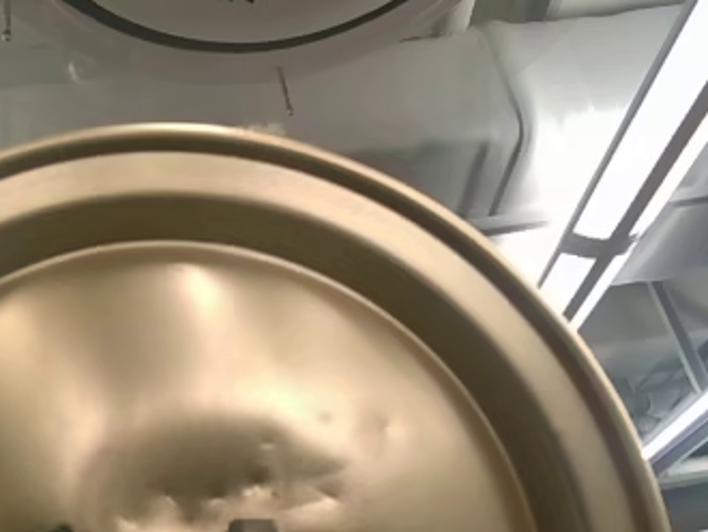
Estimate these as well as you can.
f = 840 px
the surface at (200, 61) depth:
137.0 cm
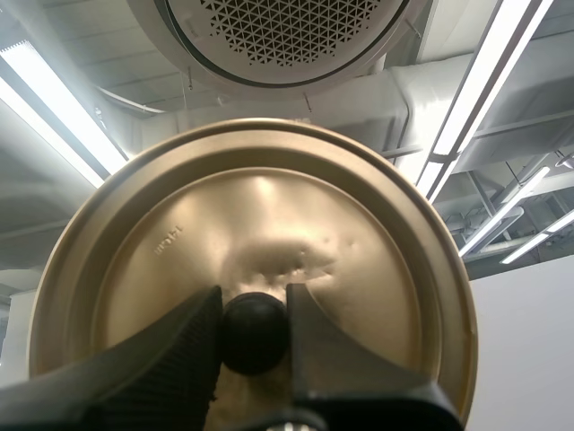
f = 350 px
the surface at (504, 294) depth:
44.5 cm
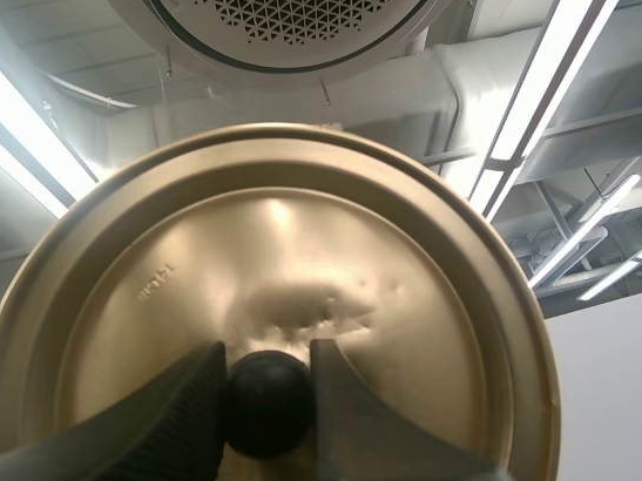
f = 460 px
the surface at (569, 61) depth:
157.6 cm
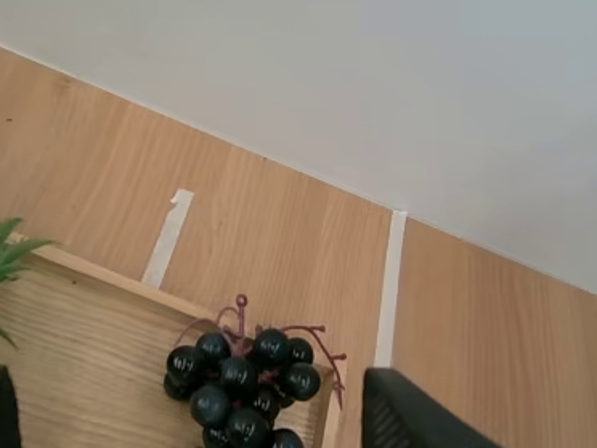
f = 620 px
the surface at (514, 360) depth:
47.0 cm
